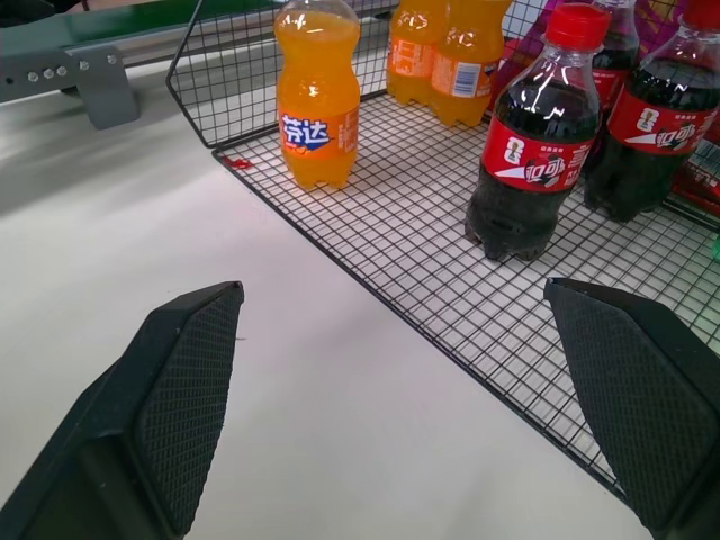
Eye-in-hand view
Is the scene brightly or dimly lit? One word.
brightly
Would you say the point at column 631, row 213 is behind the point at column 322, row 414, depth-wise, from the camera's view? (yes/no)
Yes.
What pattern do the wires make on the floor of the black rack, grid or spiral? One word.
grid
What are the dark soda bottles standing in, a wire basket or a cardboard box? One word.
basket
